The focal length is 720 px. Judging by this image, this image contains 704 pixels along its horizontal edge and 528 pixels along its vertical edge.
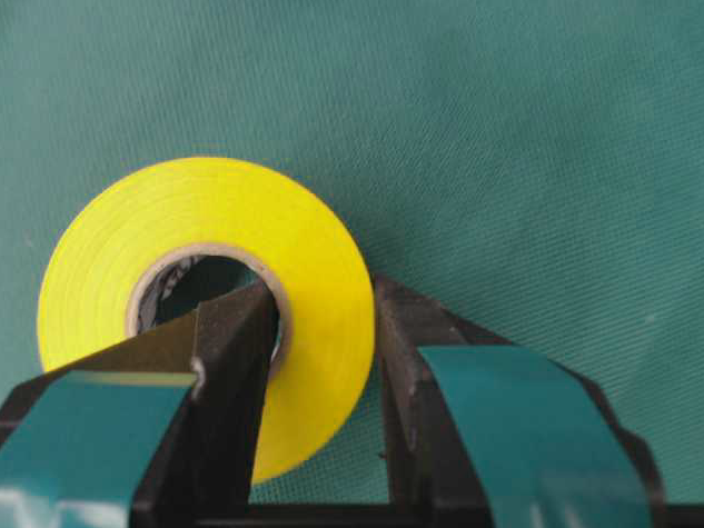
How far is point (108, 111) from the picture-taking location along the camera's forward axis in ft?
0.59

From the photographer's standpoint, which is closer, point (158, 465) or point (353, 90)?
point (158, 465)

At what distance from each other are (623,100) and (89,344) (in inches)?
5.71

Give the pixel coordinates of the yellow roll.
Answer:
(208,291)

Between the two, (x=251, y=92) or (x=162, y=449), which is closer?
(x=162, y=449)

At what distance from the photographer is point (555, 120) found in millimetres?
189

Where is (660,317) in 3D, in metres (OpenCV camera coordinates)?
(0.081, 0.014, 0.191)

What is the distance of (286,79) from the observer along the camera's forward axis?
0.602 ft

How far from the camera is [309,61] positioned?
18.4 cm

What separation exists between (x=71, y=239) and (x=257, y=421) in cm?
4.8

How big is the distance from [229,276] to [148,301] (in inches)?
1.40

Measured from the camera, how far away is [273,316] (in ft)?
0.44

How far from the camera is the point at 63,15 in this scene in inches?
7.05

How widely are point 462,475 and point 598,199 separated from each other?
130 millimetres

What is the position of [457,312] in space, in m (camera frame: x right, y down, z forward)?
(0.027, 0.013, 0.187)

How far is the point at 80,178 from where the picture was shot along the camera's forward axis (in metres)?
0.18

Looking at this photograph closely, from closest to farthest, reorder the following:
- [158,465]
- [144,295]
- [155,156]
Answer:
1. [158,465]
2. [144,295]
3. [155,156]

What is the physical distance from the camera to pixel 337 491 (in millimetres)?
183
